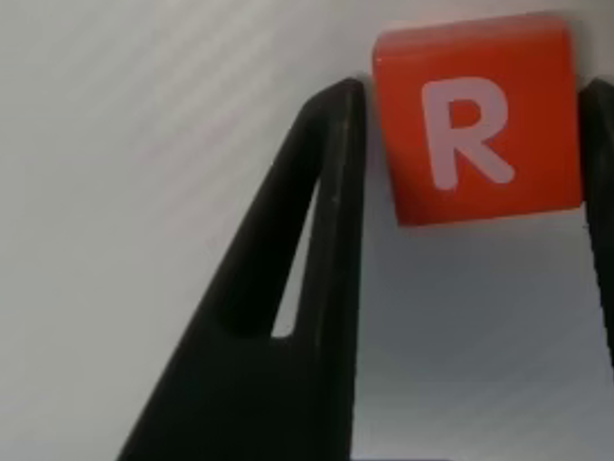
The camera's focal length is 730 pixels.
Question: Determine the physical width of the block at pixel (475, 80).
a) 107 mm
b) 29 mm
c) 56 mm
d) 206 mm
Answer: b

